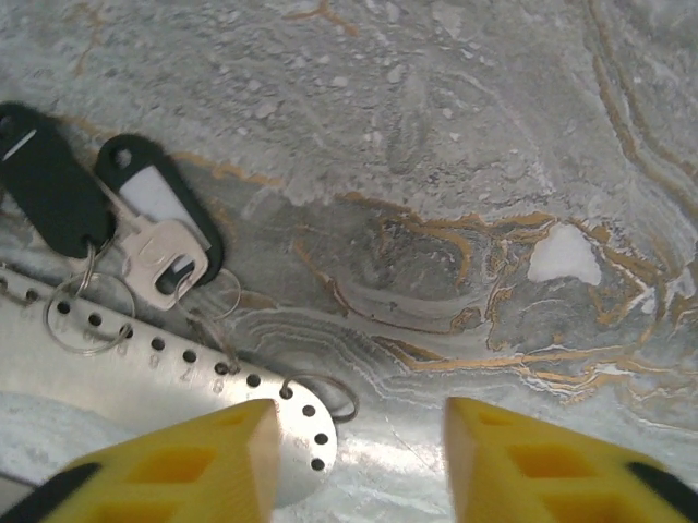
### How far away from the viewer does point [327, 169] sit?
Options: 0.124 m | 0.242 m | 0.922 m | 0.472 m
0.124 m

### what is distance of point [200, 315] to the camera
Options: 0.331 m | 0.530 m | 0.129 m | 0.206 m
0.129 m

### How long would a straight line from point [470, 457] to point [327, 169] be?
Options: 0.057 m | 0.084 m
0.084 m

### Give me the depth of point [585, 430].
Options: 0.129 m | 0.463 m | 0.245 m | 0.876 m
0.129 m

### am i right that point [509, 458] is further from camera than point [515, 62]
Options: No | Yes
No

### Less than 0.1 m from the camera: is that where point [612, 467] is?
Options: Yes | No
Yes

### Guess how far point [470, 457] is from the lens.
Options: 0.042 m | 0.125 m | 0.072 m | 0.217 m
0.072 m

